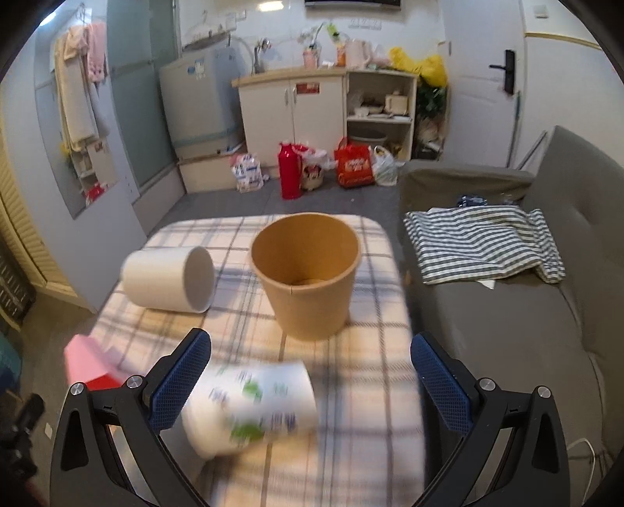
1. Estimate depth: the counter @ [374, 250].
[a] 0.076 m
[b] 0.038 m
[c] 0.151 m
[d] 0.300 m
d
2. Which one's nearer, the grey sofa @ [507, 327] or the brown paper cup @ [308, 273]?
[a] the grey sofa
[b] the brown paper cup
b
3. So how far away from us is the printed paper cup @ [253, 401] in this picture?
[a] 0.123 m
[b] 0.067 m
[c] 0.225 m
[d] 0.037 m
a
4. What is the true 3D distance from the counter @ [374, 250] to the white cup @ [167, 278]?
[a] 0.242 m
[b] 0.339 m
a
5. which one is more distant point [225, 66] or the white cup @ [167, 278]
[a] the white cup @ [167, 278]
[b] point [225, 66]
b
